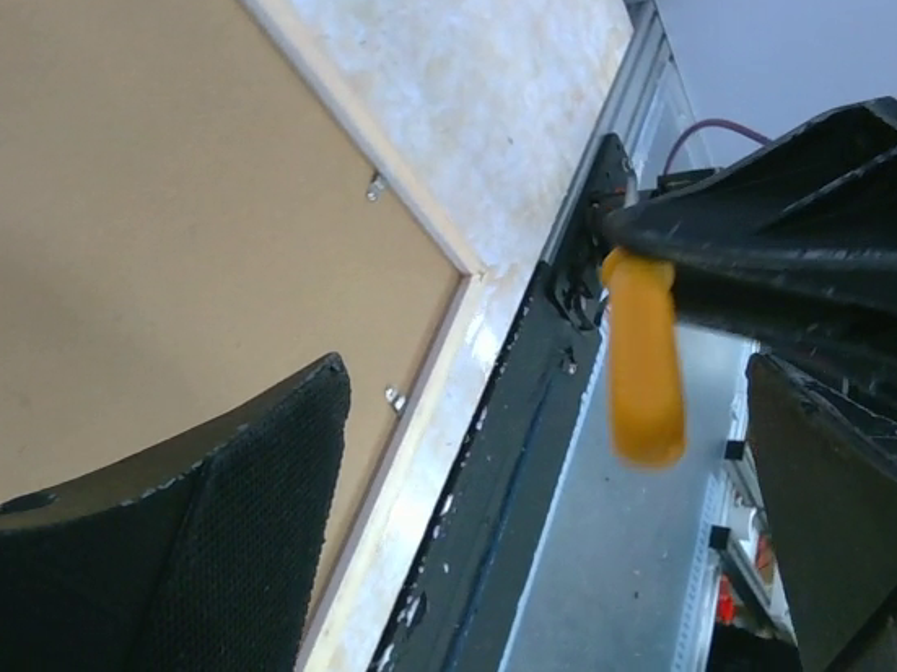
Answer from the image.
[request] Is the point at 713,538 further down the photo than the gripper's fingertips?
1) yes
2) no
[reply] 1
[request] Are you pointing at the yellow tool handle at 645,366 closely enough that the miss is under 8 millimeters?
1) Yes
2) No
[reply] 2
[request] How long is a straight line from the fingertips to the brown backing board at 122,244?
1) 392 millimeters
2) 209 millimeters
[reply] 2
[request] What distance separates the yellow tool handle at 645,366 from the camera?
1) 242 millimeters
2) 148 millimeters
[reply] 2
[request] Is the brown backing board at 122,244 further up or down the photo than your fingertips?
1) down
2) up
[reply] 2
